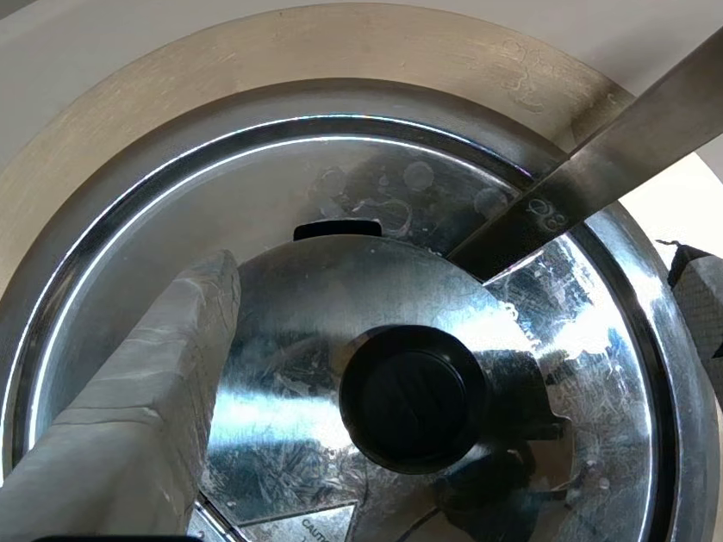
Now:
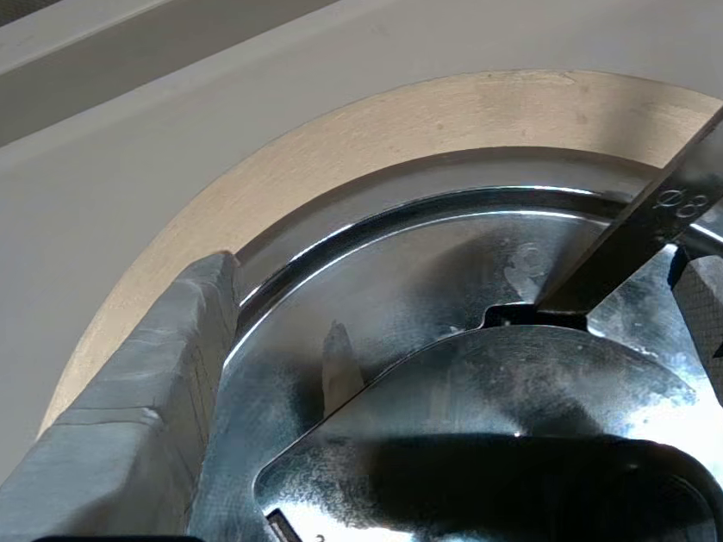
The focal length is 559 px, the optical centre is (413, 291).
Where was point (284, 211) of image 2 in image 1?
[106, 157]
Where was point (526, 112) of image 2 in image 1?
[316, 47]
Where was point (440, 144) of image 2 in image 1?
[240, 83]
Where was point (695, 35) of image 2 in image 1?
out of view
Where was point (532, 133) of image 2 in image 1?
[321, 66]
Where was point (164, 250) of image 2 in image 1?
out of view
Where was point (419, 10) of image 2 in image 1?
out of view
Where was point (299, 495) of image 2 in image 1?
hidden
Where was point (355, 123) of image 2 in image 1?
[161, 70]
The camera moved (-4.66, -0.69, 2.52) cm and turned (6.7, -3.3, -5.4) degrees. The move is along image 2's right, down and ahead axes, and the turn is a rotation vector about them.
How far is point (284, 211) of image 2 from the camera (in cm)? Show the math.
Same point in image 1: (106, 157)
Lens distortion: small
Corrected for the turn = (106, 157) rotated by (-6.7, 3.3, 5.4) degrees = (163, 202)
Disparity in x = 163 - 284 = -121 px
Pixels from centre = 163 - 413 = -250 px
Depth = (focal length · move right - pixels from centre · move ahead) / disparity = (559 · (-4.66) - (-250) · 2.52) / (-121) = (-2604.94 - (-630)) / (-121) = -1974.94 / (-121) = 16.3 cm
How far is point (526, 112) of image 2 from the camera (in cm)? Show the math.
Same point in image 1: (316, 47)
Lens distortion: small
Corrected for the turn = (316, 47) rotated by (-6.7, 3.3, 5.4) degrees = (371, 117)
Disparity in x = 371 - 526 = -155 px
Pixels from centre = 371 - 413 = -42 px
Depth = (focal length · move right - pixels from centre · move ahead) / disparity = (559 · (-4.66) - (-42) · 2.52) / (-155) = (-2604.94 - (-105.84)) / (-155) = -2499.1 / (-155) = 16.1 cm
